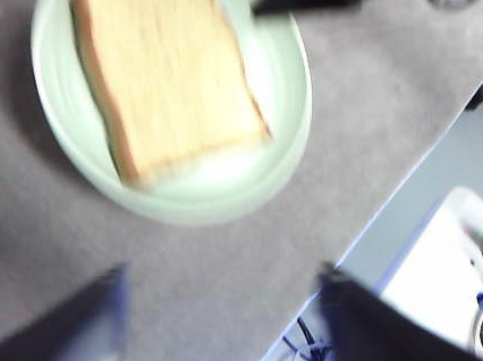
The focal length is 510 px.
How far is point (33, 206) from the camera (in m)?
0.356
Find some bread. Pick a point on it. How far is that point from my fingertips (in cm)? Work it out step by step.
Where the fingertips would meet: at (222, 279), depth ≈ 13.3 cm
Bread: at (158, 42), depth ≈ 39.0 cm
Ahead = object depth - fingertip depth = 39.0 - 13.3 = 25.7 cm
Right of the fingertips ≈ -4.9 cm
Down from the fingertips ≈ -12.8 cm
Total distance = sqrt(ahead^2 + right^2 + down^2) = sqrt(25.7^2 + (-4.9)^2 + (-12.8)^2) = 29.1 cm
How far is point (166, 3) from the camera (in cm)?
40.3
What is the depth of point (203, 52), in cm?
40.1
